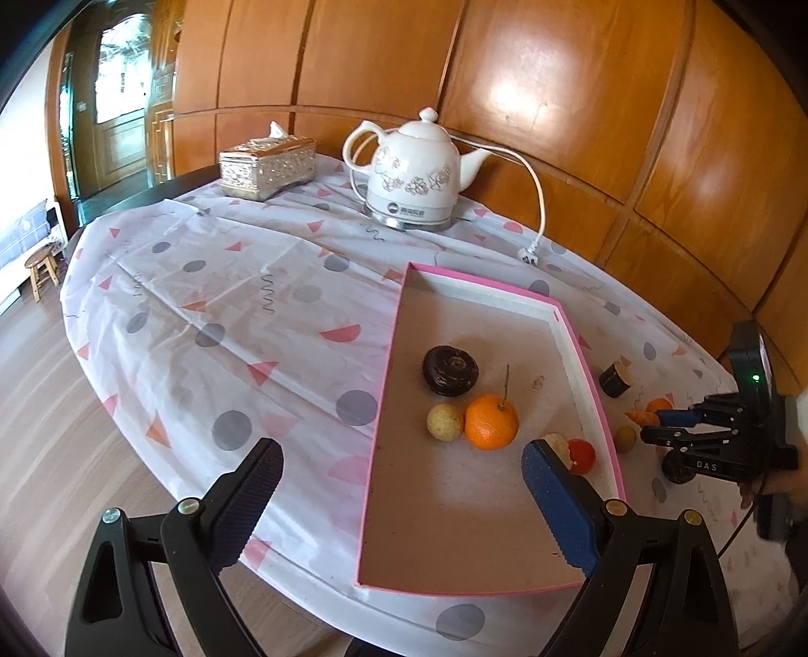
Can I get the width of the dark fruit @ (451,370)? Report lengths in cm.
It measures about 4.5 centimeters.

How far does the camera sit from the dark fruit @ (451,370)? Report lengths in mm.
It's 236 millimeters away.

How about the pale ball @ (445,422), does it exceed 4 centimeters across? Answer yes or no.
No

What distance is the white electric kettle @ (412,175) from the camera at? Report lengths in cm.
39.9 centimeters, roughly.

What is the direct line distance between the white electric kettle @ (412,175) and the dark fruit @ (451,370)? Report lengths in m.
Best guess: 0.318 meters.

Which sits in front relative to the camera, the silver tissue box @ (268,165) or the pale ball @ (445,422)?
It's the pale ball.

